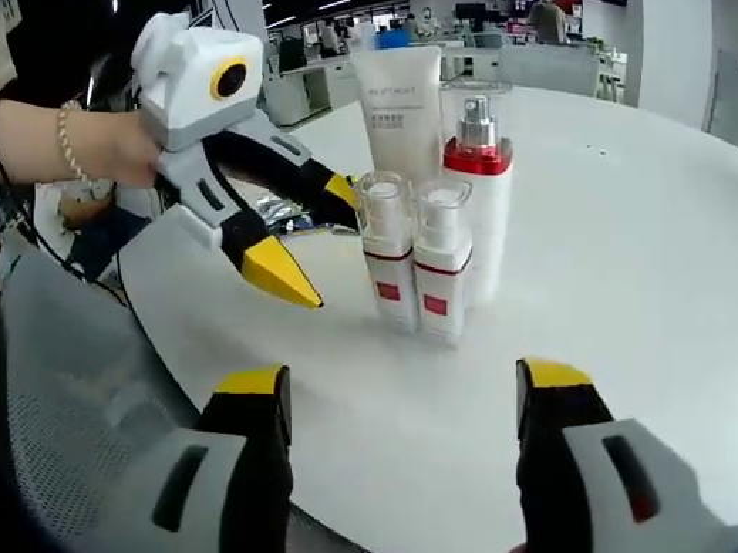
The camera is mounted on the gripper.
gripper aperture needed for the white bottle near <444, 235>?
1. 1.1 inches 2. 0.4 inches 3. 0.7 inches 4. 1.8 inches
1
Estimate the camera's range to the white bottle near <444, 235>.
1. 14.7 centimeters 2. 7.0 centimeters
1
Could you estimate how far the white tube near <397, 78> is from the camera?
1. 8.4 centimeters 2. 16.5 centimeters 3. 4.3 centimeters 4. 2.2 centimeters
2
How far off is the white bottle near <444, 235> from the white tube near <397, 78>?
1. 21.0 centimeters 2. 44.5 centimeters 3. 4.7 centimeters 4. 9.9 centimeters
4
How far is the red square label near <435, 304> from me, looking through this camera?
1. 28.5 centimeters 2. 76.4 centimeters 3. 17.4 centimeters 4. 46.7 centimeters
3
